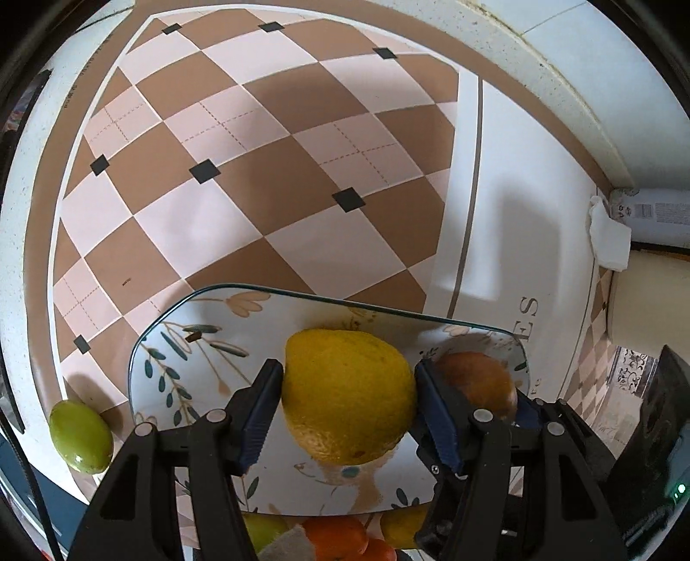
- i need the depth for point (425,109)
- The camera's distance to point (425,109) comes out to 14.1cm.
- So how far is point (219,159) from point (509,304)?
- The segment joining point (219,159) and point (509,304) has a length of 22.5cm.
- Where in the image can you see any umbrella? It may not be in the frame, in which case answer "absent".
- absent
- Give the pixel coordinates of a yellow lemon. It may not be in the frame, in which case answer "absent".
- (347,395)
